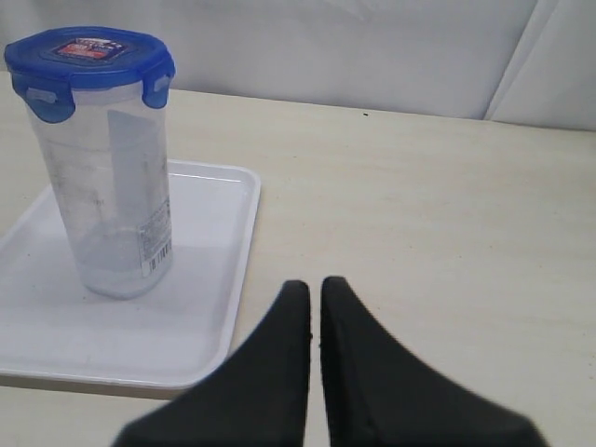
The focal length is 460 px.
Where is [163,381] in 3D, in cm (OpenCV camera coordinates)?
(-8.6, 11.1, 29.6)

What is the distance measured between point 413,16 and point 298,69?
6.49 inches

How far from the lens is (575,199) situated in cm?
54.0

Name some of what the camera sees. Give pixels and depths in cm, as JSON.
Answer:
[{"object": "container", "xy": [111, 196], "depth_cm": 28.4}]

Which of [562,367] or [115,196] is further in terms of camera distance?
[562,367]

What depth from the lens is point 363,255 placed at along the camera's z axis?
418 mm

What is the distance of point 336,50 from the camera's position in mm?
626

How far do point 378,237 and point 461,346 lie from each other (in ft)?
0.419

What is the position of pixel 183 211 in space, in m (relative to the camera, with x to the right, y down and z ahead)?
(-0.109, 0.005, 0.441)

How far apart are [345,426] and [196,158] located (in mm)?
473

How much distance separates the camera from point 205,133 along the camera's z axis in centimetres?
56.7

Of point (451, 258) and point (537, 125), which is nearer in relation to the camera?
point (451, 258)

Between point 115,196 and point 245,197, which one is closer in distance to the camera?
point 115,196

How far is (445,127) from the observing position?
0.663 m

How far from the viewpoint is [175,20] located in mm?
609

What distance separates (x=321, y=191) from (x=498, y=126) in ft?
1.151

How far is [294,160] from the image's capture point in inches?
21.27

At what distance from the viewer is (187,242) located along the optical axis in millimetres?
407
